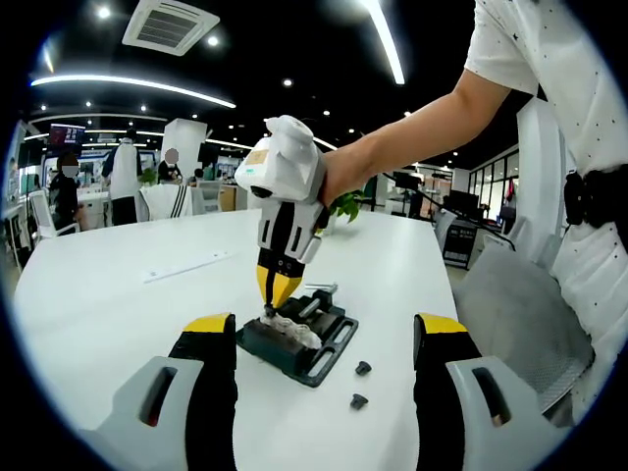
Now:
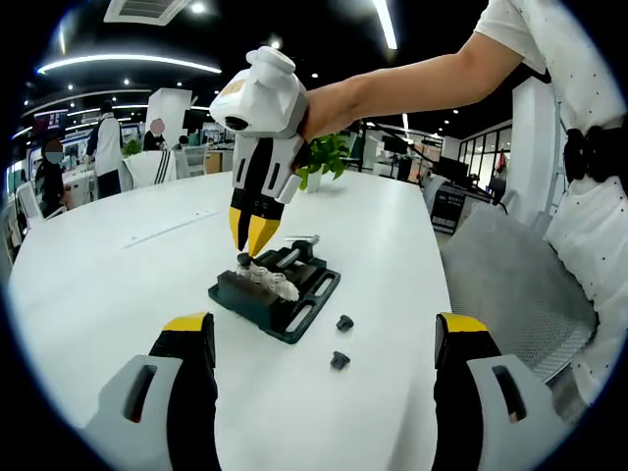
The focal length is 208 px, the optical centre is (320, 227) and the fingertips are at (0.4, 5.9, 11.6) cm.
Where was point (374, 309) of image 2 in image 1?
[389, 353]
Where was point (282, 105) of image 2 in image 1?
[303, 176]
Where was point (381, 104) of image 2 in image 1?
[390, 158]
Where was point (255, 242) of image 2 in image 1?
[280, 297]
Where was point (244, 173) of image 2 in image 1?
[269, 234]
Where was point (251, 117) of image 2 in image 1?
[275, 187]
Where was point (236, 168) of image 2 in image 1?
[261, 228]
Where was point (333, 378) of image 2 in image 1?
[352, 418]
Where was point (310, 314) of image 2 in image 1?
[331, 360]
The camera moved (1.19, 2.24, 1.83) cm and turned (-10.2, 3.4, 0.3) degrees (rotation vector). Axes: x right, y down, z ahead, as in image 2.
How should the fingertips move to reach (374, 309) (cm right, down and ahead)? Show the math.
Match in image 1: (389, 353)
Lens distortion: too large to triangulate
Estimated depth ~ 26.6 cm
Right of the camera ~ 7.4 cm
Down from the camera ~ 11.4 cm
From the fingertips = (right, down, depth) - fingertips = (7.4, 11.4, 26.6) - (0.4, 5.9, 11.6) = (7.0, 5.5, 15.0) cm
Is that point where the fingertips would close? no
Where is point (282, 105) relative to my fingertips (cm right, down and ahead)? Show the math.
Match in image 1: (303, 176)
Lens distortion: too large to triangulate
Estimated depth ~ 15.4 cm
Right of the camera ~ -3.3 cm
Down from the camera ~ -10.5 cm
From the fingertips = (right, down, depth) - fingertips = (-3.3, -10.5, 15.4) - (0.4, 5.9, 11.6) = (-3.7, -16.4, 3.8) cm
Is that point where the fingertips would close? no
